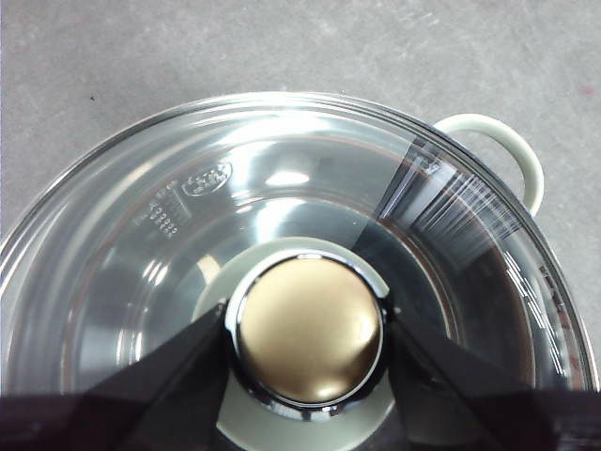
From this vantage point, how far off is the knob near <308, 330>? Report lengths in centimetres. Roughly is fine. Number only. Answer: 11
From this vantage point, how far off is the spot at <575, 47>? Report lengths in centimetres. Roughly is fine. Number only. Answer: 41
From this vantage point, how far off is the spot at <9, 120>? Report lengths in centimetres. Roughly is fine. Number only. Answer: 35
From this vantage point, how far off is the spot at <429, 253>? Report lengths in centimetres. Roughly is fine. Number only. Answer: 19
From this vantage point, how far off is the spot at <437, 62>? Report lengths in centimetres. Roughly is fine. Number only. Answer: 39
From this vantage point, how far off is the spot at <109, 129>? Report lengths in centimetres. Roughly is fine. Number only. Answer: 35
